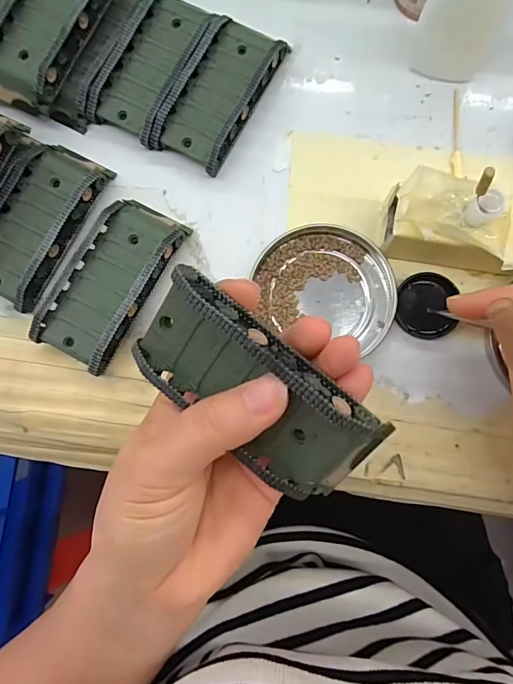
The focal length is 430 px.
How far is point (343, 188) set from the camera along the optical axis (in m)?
0.254

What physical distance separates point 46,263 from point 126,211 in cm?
5.4

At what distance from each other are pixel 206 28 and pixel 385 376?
22.6 cm

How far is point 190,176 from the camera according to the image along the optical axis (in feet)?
0.852

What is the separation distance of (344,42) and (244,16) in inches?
2.62

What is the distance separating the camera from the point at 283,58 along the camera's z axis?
26.3 cm

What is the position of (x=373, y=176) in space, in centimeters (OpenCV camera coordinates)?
(6.9, -9.8, 25.4)

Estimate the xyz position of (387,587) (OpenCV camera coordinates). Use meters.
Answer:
(0.087, 0.164, 0.286)

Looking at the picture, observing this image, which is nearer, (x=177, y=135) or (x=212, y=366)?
(x=212, y=366)

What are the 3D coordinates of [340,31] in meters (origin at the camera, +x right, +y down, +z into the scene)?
(0.054, -0.198, 0.273)

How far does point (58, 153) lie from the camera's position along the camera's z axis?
0.257m

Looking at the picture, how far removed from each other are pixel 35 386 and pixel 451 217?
0.237 metres

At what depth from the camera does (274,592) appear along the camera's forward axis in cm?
29.5

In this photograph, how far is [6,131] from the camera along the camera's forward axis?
0.780 feet

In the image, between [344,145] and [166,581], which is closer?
[166,581]

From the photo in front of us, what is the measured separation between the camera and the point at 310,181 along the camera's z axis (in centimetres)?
25.5

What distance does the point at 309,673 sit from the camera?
18.3cm

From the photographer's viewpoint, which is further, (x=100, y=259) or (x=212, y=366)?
(x=100, y=259)

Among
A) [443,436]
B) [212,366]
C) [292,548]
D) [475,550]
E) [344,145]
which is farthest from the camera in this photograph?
[475,550]

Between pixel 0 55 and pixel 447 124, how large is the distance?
26.5 centimetres

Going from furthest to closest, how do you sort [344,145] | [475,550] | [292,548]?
1. [475,550]
2. [292,548]
3. [344,145]

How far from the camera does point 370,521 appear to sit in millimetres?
409

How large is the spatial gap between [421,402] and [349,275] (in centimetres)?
8.1
